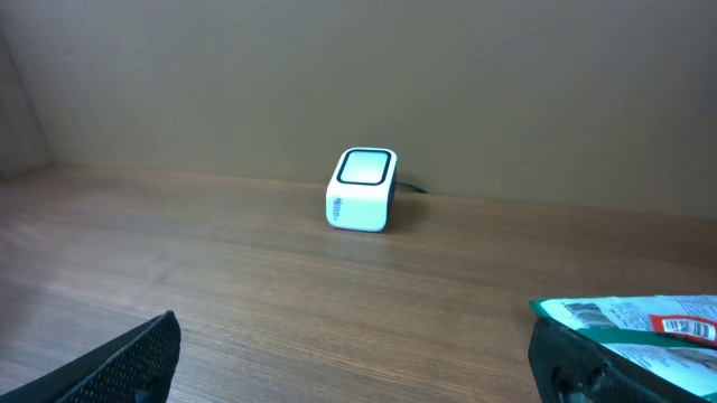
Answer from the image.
The distance separating the barcode at 683,326 from the fingertips is 13.8 inches.
